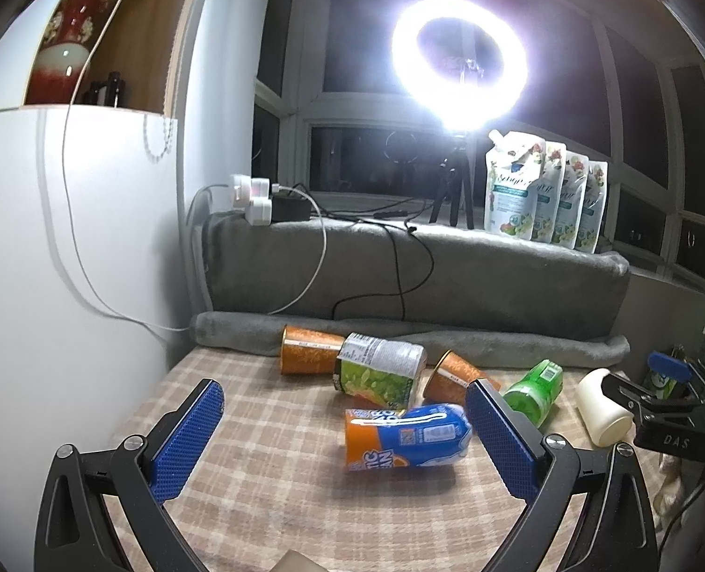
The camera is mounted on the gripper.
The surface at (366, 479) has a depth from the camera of 23.8 centimeters.
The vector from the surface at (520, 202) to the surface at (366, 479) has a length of 53.4 centimeters.
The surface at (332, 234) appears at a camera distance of 42.3 centimeters.
